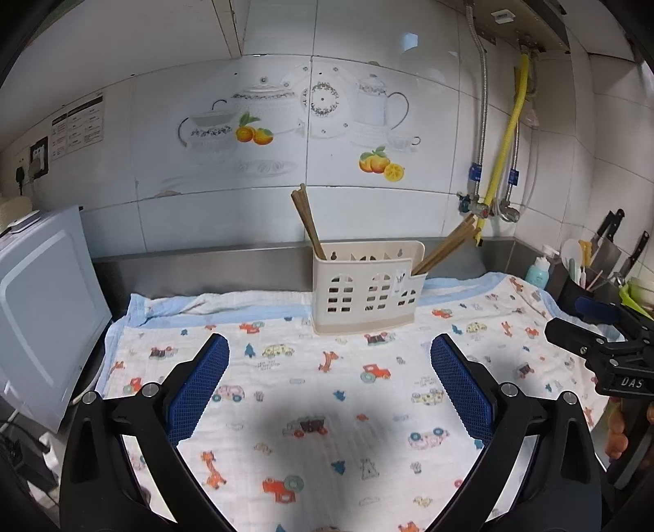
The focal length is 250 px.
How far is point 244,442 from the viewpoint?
23.1 cm

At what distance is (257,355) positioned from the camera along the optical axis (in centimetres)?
36.4

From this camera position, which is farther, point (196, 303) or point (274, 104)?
point (196, 303)

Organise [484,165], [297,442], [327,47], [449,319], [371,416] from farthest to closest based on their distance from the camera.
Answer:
[484,165]
[449,319]
[327,47]
[371,416]
[297,442]

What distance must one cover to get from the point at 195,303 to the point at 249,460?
31.1cm

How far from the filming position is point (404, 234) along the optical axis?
1.780 ft

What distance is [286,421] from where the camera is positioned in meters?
0.27

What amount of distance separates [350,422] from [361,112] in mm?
495

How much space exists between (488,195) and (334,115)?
0.43 metres

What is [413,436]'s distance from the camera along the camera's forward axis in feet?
0.82

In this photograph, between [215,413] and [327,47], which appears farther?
[327,47]

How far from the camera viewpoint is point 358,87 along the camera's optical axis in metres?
0.38

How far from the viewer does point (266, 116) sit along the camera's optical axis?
1.204 feet

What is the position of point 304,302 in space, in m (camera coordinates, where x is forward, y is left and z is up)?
(0.489, 0.049, -0.074)

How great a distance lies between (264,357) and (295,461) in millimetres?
176

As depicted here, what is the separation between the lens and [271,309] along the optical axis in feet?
1.51

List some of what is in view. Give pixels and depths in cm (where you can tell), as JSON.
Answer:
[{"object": "cream plastic utensil holder", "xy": [367, 286], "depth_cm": 38.4}, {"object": "white appliance", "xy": [36, 302]}, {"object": "white cloth", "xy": [327, 409], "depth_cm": 28.9}]

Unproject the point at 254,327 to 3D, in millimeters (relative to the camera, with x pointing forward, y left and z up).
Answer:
(418, 132, -111)
